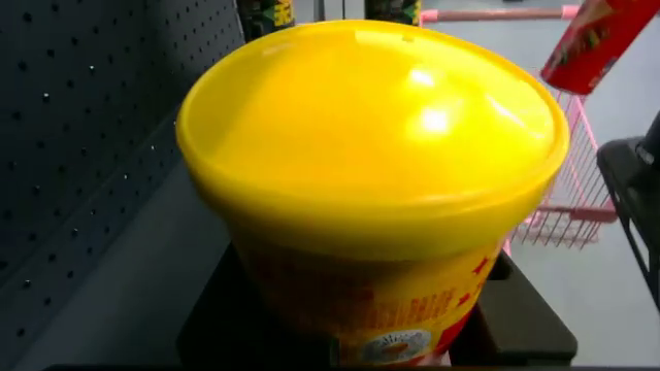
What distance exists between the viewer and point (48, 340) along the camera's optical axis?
27.1 cm

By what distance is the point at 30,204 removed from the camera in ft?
0.896

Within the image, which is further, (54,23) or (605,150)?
(605,150)

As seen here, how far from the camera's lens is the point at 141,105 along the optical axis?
391 mm

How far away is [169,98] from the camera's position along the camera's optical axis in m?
0.437

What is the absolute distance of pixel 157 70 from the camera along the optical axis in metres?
0.414

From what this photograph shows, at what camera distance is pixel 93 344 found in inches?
10.36

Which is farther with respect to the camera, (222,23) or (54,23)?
(222,23)

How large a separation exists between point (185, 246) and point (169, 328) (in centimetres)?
8.6

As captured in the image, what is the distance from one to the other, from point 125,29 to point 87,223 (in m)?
0.212

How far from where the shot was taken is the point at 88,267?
31.6cm

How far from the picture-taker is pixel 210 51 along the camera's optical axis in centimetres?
51.2

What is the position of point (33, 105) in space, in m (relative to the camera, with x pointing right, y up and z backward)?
(-0.240, 0.072, -0.278)

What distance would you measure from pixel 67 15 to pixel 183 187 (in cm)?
19.3

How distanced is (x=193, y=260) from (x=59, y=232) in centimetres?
11.3

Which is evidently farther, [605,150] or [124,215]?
[605,150]

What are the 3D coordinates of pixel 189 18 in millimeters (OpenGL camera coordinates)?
(-190, 242, -465)

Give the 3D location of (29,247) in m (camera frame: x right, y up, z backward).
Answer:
(-0.238, -0.043, -0.272)

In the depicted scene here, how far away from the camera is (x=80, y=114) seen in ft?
1.040

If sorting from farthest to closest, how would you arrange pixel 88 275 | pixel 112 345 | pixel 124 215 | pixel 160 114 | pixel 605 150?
pixel 605 150 → pixel 160 114 → pixel 124 215 → pixel 88 275 → pixel 112 345

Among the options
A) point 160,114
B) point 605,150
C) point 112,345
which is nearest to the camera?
point 112,345

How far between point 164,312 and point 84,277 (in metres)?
0.099
